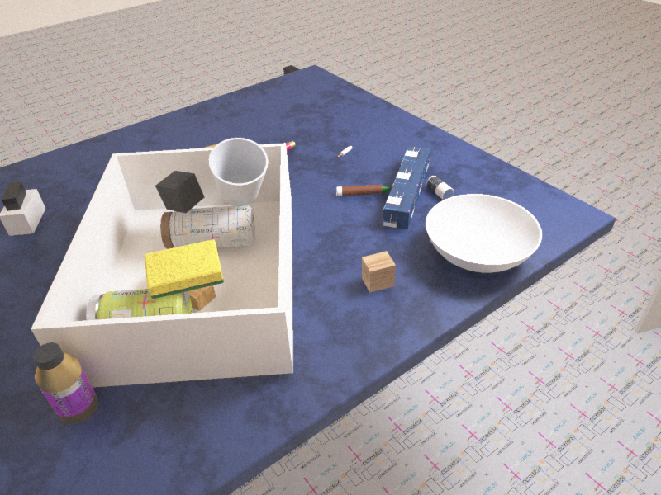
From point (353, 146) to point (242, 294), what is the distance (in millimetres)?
478

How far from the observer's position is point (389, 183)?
1.06m

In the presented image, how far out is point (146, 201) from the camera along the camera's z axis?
100.8cm

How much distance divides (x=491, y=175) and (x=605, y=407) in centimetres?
98.6

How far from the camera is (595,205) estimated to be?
2.40 m

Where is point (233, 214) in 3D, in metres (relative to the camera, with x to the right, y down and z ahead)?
(-0.157, -0.053, 0.888)

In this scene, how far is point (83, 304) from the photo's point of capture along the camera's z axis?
0.78m

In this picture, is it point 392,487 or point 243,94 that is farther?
point 392,487

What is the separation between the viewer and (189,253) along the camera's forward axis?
0.76 metres

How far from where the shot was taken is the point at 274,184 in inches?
39.40

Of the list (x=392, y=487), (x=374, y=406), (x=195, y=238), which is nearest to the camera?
(x=195, y=238)

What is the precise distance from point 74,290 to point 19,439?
195 millimetres

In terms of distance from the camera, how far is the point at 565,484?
4.820ft

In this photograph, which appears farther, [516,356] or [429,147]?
[516,356]

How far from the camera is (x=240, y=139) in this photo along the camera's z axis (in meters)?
0.87

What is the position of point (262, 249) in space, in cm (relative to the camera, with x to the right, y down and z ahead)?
(-11.5, 0.3, 92.1)

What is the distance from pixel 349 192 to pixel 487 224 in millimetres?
256
